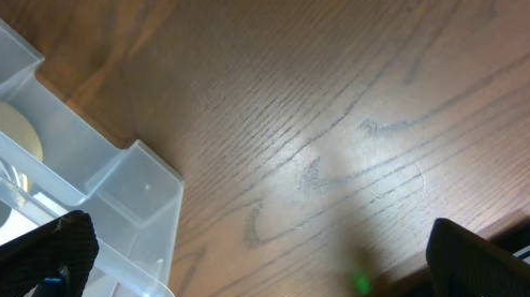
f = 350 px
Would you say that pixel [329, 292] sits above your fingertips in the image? No.
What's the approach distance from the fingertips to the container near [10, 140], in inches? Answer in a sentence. To be level with the container near [10, 140], the gripper must still advance 4.6 in.
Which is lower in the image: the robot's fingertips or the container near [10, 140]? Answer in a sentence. In the image, the robot's fingertips appear lower than the container near [10, 140].
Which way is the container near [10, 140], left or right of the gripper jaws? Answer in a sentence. To grasp the container near [10, 140], the jaws have to slide left.
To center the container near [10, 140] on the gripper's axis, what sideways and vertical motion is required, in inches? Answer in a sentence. In the gripper frame, pointing the fingers straight at the container near [10, 140] calls for a shift of 6.1 in to the left and 1.2 in down.
